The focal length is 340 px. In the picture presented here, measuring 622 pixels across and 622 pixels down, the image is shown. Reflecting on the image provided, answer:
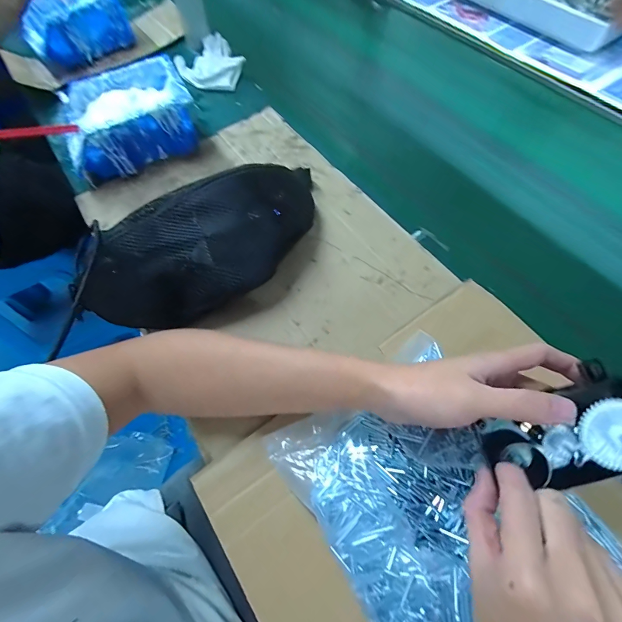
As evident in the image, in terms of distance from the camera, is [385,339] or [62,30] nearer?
[385,339]

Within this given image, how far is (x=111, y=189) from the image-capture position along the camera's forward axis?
1.555 feet

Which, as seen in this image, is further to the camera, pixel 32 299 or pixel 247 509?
pixel 32 299

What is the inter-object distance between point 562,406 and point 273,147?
47.8 centimetres

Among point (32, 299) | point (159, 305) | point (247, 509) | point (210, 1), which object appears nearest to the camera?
point (247, 509)

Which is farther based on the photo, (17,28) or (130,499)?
(17,28)

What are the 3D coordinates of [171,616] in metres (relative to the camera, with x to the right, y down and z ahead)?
(-0.123, 0.269, 0.297)

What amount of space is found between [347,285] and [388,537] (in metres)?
0.243

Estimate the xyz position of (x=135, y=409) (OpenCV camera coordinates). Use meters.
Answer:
(-0.145, 0.081, 0.278)

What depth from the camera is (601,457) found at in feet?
0.686

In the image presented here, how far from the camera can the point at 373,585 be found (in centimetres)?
25.4

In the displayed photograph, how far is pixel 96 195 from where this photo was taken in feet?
1.520

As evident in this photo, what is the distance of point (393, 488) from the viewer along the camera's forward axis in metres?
0.273

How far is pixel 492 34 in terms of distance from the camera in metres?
0.648

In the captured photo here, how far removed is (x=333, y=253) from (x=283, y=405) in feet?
0.650

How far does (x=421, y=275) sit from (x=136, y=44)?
2.330 feet

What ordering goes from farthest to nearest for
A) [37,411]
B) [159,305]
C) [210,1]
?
[210,1] → [159,305] → [37,411]

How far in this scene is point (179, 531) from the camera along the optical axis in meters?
0.378

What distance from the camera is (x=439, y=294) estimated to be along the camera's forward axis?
0.377m

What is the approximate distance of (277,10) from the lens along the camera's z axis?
86.4 centimetres

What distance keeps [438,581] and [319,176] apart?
454mm

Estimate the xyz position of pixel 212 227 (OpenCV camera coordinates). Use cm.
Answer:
(-9.8, -8.3, 33.6)

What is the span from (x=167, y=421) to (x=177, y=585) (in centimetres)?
79.5
